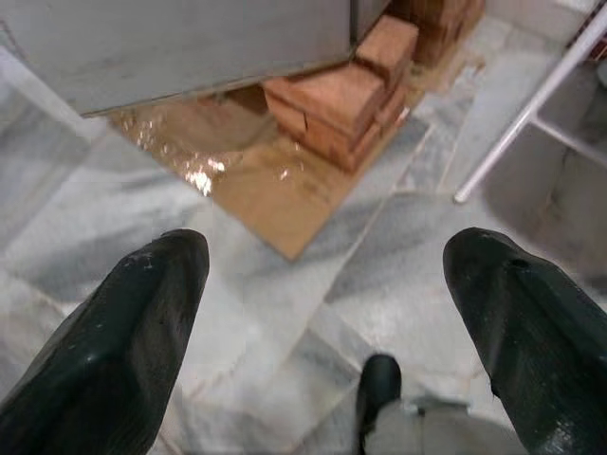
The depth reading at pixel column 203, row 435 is 652 mm.
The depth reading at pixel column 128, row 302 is 63 mm.
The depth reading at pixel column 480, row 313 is 86 mm.
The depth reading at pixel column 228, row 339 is 697 mm.
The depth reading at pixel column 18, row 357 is 734 mm.
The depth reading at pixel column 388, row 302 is 685 mm.
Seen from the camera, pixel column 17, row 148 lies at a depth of 913 mm.
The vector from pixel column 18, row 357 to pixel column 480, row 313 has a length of 905 mm.
